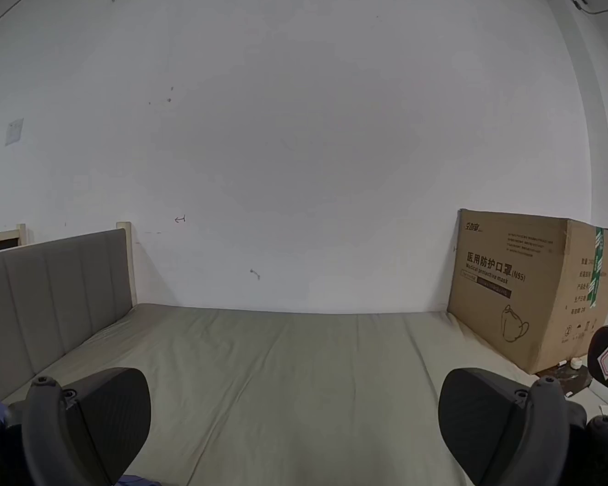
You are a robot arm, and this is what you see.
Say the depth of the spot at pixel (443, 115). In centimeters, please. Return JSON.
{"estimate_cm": 102.0}
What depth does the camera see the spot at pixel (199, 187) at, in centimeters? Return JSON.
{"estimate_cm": 103.4}
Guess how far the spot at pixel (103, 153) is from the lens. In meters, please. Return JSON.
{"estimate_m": 0.979}
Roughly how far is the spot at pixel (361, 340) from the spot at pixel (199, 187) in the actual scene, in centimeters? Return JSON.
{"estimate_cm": 88.4}
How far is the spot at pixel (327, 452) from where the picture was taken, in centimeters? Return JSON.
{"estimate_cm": 39.2}
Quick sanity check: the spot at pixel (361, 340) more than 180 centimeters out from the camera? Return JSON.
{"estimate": false}
